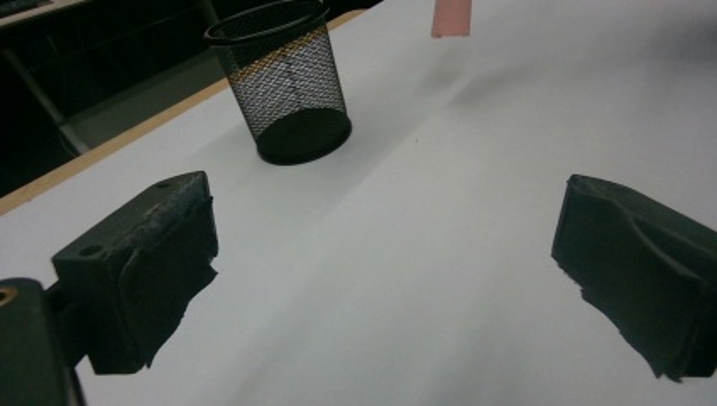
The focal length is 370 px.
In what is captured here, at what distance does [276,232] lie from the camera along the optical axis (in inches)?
9.10

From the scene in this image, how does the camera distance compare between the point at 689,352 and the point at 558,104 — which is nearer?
the point at 689,352

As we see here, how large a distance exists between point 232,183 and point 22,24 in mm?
932

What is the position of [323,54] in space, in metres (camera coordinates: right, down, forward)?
(-0.025, -0.105, 0.260)

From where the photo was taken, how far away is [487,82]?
338 millimetres

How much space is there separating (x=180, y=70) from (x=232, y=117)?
5.142 ft

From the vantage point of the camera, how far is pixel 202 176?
8.8 cm

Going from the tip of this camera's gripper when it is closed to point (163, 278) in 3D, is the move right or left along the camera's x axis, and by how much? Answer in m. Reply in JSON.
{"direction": "left", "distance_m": 0.048}

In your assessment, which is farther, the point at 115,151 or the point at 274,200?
the point at 115,151

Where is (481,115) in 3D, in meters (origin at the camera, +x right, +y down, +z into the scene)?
(0.098, -0.070, 0.294)

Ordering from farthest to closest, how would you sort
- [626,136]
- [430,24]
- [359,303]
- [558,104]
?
1. [430,24]
2. [558,104]
3. [626,136]
4. [359,303]

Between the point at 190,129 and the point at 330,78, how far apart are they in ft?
0.629

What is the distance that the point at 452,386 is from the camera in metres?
0.141

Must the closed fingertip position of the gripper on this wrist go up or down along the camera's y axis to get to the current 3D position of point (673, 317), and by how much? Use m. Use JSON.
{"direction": "down", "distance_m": 0.017}

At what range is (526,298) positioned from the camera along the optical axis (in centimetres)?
16.4

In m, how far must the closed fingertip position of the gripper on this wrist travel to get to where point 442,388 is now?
0.079

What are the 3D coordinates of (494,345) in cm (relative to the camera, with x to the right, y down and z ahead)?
(5.6, 5.9, 15.0)

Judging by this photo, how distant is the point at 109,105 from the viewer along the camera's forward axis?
1495 mm

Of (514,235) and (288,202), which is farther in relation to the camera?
(288,202)

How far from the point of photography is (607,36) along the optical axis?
14.57 inches

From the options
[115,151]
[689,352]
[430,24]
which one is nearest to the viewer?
[689,352]

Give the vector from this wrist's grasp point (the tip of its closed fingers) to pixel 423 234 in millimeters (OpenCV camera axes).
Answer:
(26, 15, 94)

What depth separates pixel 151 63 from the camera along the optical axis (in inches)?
62.74

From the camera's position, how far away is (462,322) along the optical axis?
6.34 inches

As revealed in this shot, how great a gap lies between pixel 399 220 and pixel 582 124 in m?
0.155

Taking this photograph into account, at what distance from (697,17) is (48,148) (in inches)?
69.87

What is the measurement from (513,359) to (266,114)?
22.3cm
